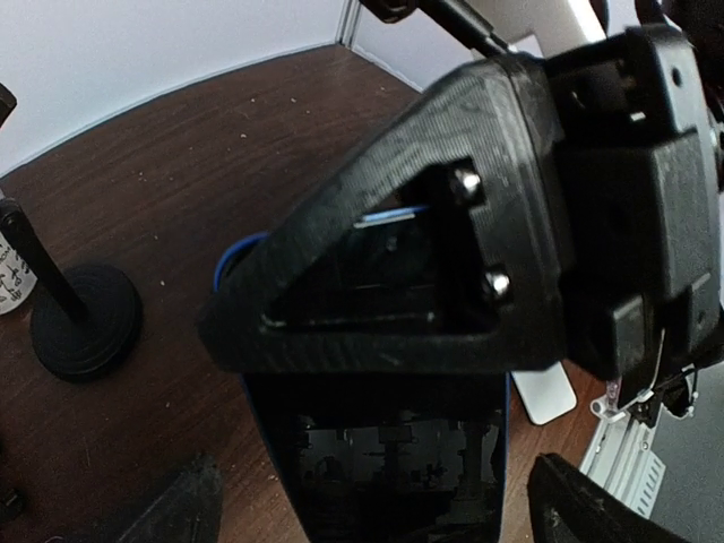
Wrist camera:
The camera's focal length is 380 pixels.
1. How far is the phone at 390,476 from me, looking through this camera? No need to be exact.
About 11 centimetres
2. Compare the depth of the spot at pixel 45,312 and the spot at pixel 69,153. Which is farther?
The spot at pixel 69,153
3. What's the 3D distance the spot at pixel 277,308 to the phone at 390,476? No need to be exact.
About 7 centimetres
4. Would you say the spot at pixel 287,427 is behind the spot at pixel 128,204, depth-wise, from the camera's view? Reply YES or NO.
NO
5. what is distance between the spot at pixel 587,434 and the spot at pixel 128,204
No need to be exact.
About 55 centimetres
6. Need depth of the spot at pixel 652,174 from the camera. No need to be exact.
About 5 centimetres
7. Please give distance of the spot at pixel 287,427 from the spot at pixel 45,312. No need to be exact.
About 30 centimetres
8. What's the range from the camera to the spot at pixel 587,434? No need to be exact.
About 34 centimetres
